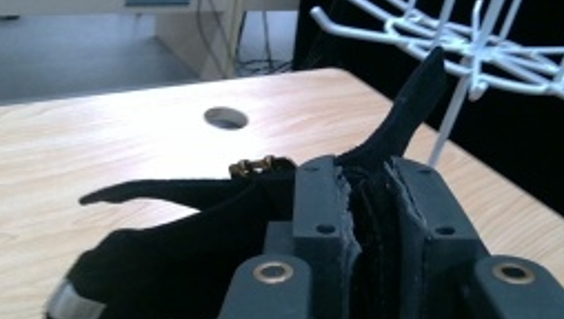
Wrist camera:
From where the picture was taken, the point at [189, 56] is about 1.92 meters away.
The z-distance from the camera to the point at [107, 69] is 1.83 meters.
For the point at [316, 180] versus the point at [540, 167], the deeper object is the point at [540, 167].
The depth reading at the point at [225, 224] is 0.11 meters.
